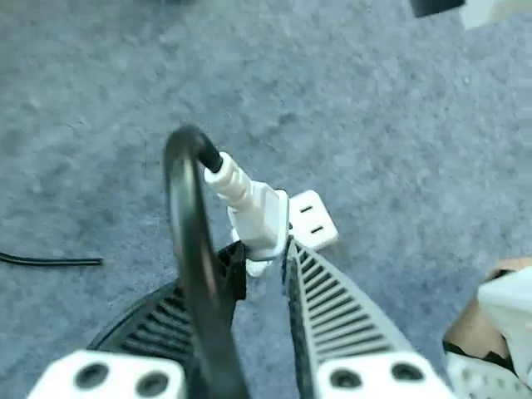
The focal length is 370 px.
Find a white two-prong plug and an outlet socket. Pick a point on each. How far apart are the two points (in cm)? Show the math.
White two-prong plug: at (253, 211), depth ~ 11.9 cm
Outlet socket: at (313, 219), depth ~ 19.7 cm
Gap across the image ~ 3.0 cm
Depth gap = 19.7 - 11.9 = 7.8 cm
Total distance = sqrt(gap across the image**2 + depth gap**2) = sqrt(3.0**2 + 7.8**2) = 8.4 cm
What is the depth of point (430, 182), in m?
0.209
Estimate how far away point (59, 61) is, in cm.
21.5
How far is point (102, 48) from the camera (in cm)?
21.8
